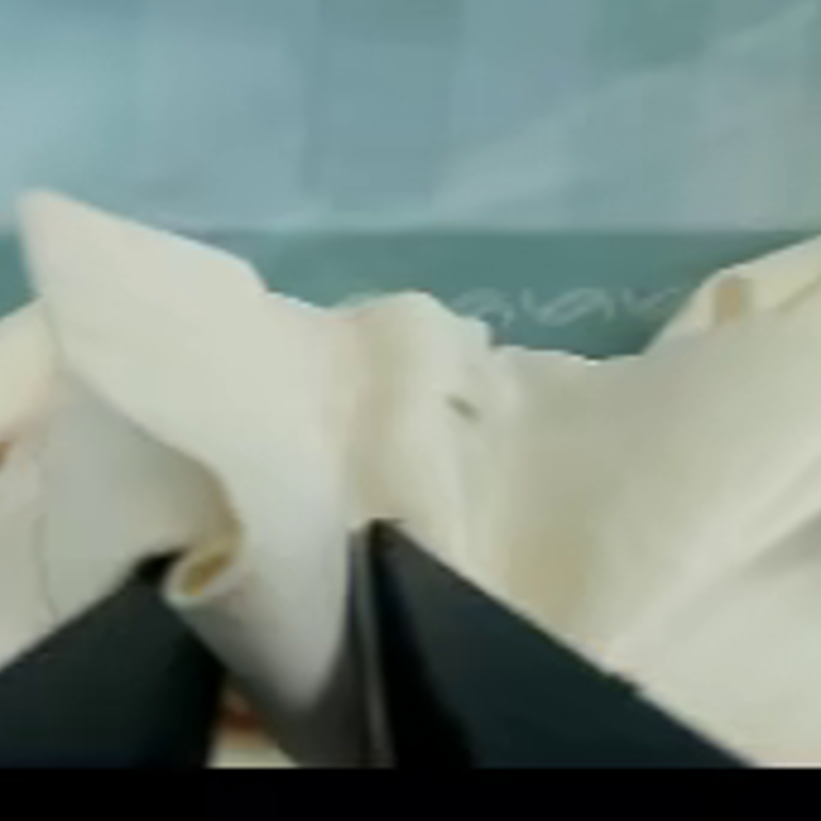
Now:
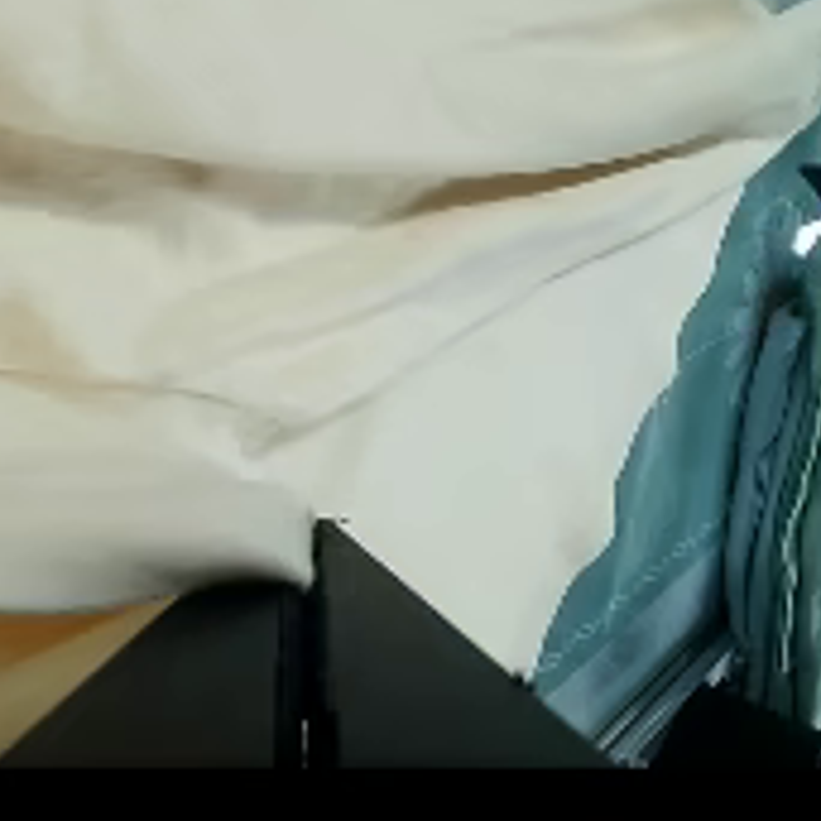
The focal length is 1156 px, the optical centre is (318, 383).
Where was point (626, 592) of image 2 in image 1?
out of view
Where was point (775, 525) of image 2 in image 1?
out of view
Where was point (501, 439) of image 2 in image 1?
out of view
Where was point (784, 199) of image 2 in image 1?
out of view
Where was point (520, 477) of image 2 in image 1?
out of view
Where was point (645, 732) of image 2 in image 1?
out of view
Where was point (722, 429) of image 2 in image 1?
out of view
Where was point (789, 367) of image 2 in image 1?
out of view
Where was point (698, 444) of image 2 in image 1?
out of view
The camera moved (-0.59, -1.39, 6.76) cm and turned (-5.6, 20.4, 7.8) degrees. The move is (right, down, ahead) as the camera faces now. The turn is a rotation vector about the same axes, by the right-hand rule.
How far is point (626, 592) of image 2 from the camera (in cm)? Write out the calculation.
Match in image 1: out of view, so can't triangulate
Depth by eye ≈ 54.6 cm
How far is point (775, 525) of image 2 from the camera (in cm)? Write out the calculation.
Match in image 1: out of view, so can't triangulate
Depth by eye ≈ 64.6 cm
